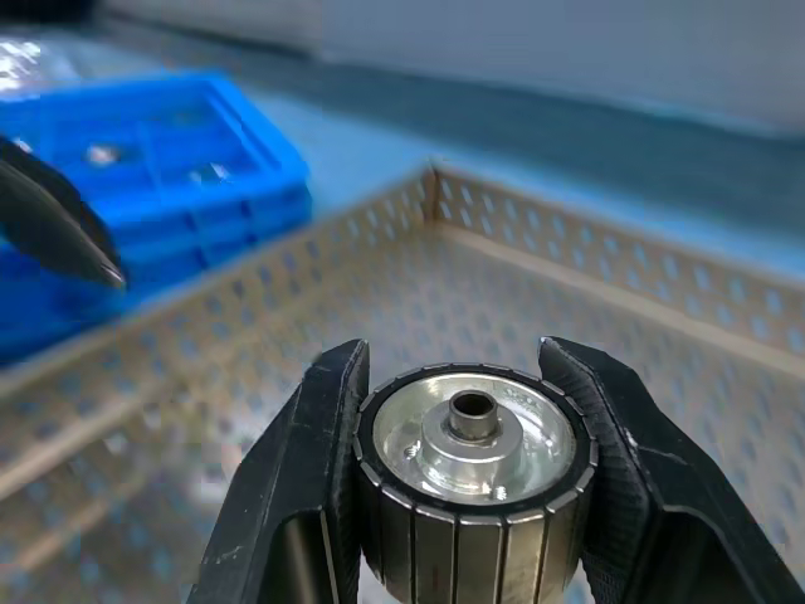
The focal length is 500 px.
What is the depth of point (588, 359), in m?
0.083
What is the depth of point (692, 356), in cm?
23.1
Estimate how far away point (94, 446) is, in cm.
18.7
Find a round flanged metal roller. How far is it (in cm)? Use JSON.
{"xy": [476, 456], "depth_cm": 6.5}
